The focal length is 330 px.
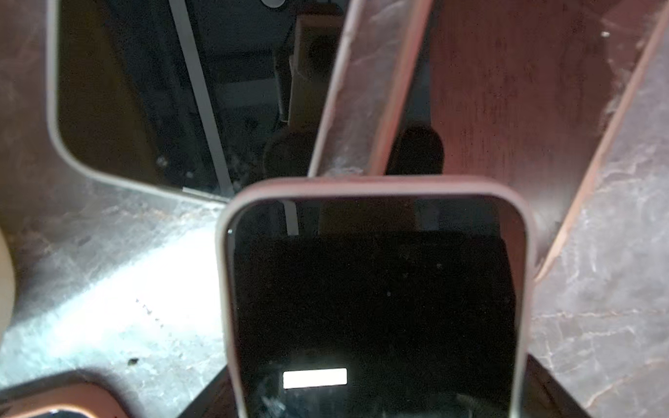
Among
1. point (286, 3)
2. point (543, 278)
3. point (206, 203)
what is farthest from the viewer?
point (543, 278)

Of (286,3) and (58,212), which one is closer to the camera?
(286,3)

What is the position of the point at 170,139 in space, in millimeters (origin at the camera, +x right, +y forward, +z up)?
(-50, 109, 20)

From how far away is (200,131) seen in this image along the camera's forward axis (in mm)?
109

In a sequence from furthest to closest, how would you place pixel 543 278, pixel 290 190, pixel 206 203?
pixel 543 278, pixel 206 203, pixel 290 190

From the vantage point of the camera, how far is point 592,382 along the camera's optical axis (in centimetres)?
16.5

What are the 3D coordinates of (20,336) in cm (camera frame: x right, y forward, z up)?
(-11.6, 14.2, -4.4)

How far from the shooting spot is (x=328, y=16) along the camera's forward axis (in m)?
0.10

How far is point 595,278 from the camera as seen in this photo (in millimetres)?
140

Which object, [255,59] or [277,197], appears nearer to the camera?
[277,197]

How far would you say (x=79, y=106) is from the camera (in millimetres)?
105

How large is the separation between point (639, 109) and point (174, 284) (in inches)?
7.38

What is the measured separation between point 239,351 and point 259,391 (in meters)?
0.01

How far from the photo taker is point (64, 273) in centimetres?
13.1

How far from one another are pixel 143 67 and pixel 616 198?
17.9 cm

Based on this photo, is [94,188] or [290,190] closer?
[290,190]

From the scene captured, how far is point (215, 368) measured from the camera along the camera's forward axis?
0.496 feet

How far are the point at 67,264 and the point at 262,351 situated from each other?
90 millimetres

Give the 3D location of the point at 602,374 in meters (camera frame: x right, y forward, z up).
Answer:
(0.144, 0.163, -0.083)

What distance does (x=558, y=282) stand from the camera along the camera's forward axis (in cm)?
14.0

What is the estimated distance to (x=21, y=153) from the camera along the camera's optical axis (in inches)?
4.51

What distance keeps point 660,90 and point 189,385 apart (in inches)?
8.71

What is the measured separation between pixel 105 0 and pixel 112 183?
0.05 metres
